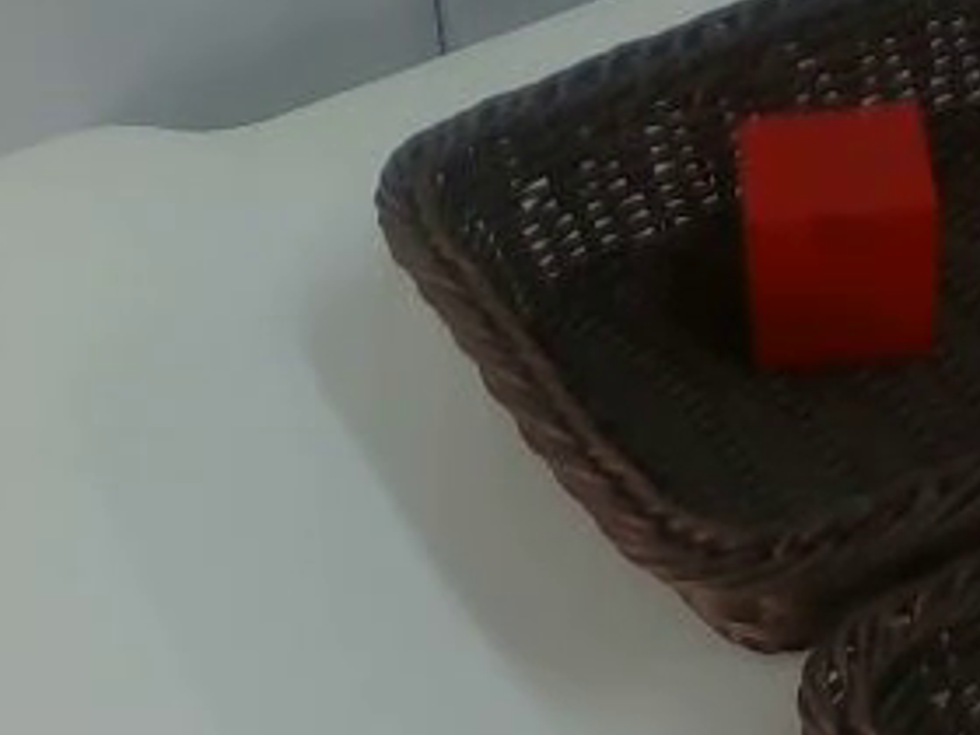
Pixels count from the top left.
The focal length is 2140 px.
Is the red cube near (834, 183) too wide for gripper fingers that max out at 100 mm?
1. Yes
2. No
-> 2. No
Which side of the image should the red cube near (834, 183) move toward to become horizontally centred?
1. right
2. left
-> 2. left
